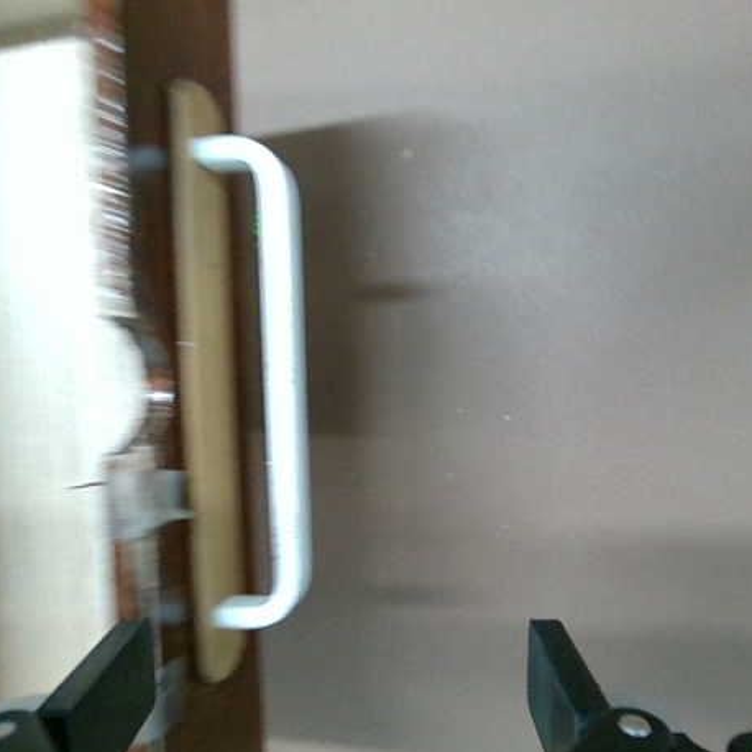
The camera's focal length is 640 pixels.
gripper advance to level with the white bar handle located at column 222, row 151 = 5 centimeters
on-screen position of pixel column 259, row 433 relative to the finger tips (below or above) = above
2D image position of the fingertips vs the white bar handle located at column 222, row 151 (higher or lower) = lower
